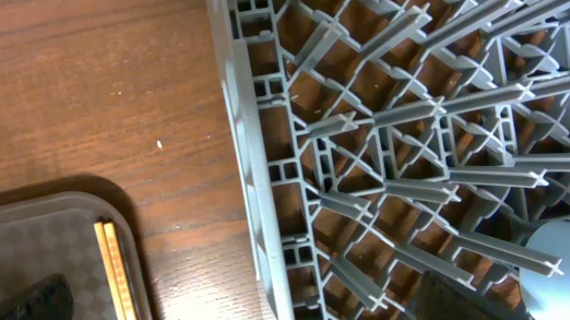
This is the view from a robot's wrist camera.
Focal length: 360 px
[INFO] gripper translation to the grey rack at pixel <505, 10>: 0.157 metres right; 0.073 metres up; 0.157 metres forward
